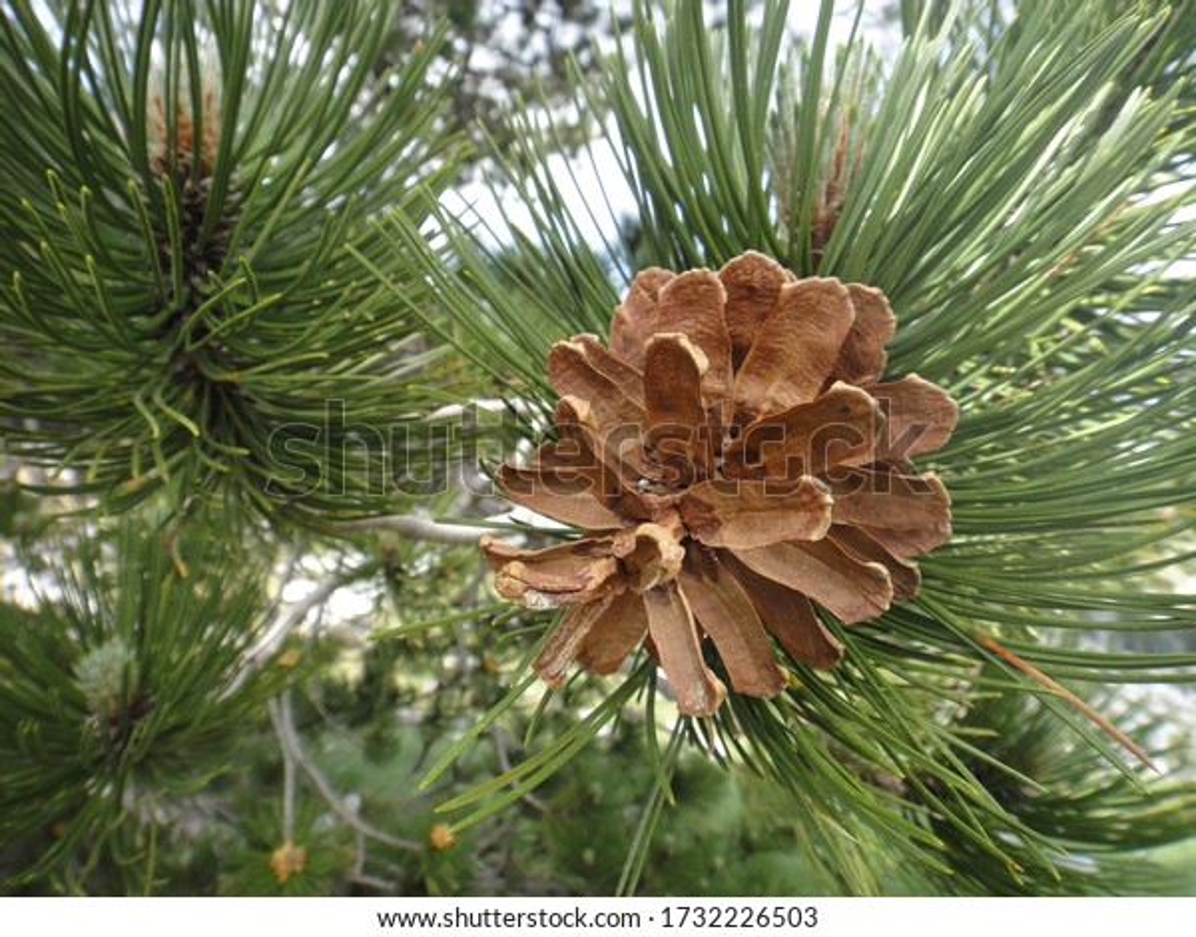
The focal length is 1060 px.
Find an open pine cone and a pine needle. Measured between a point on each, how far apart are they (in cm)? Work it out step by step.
Open pine cone: pixel (726, 479), depth: about 14.5 cm
Pine needle: pixel (1069, 698), depth: about 14.3 cm
Difference in the image plane: about 5.5 cm
Depth difference = 14.5 - 14.3 = 0.2 cm
Distance = sqrt(difference in the image plane^2 + depth difference^2) = sqrt(5.5^2 + 0.2^2) = 5.5 cm
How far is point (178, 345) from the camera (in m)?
0.212
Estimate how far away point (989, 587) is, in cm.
15.7
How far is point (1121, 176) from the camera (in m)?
0.145
